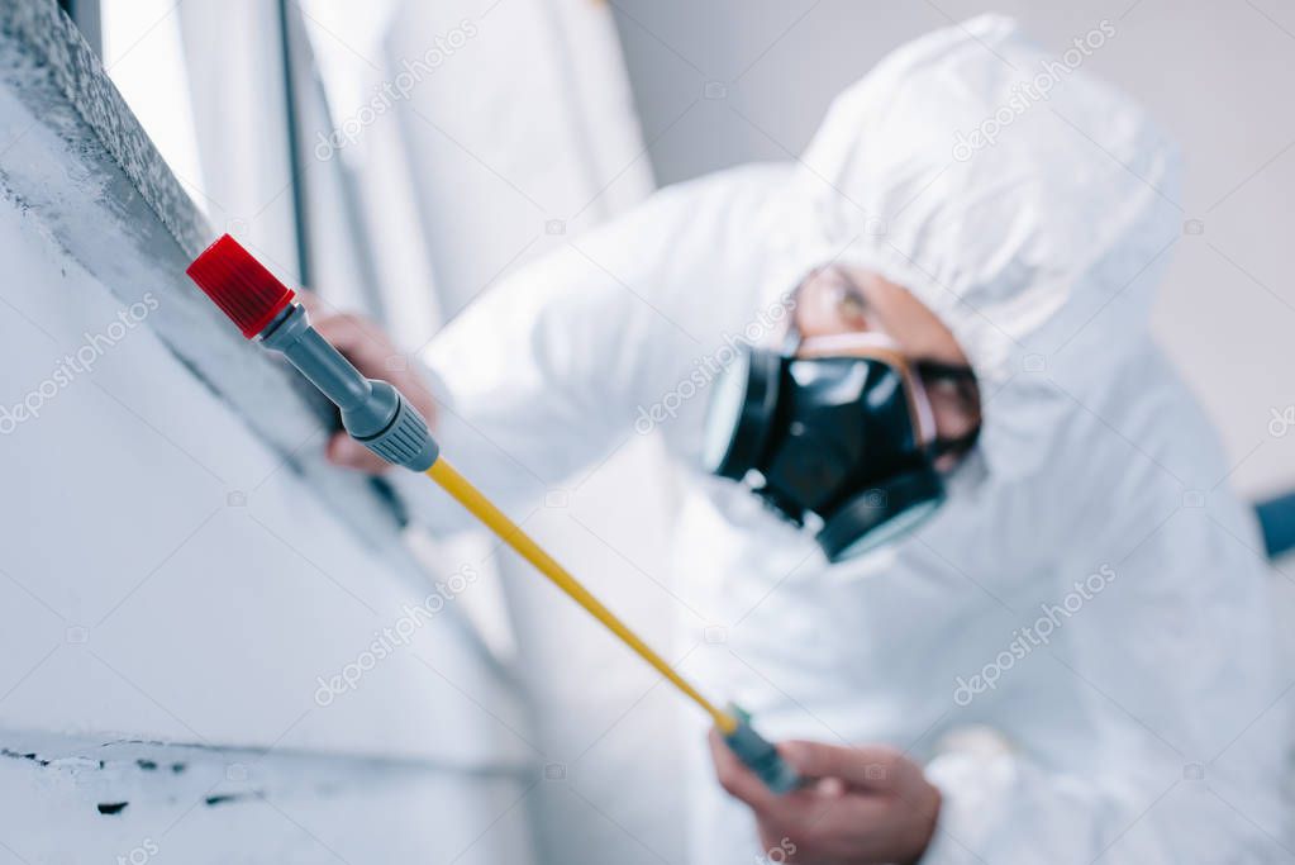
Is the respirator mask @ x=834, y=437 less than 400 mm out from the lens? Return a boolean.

false

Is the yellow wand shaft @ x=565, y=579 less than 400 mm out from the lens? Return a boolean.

false

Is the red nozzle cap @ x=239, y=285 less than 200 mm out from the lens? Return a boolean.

false

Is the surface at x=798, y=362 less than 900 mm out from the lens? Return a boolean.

true

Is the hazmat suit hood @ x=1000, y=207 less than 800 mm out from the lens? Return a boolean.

true

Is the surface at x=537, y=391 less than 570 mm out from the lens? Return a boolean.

false

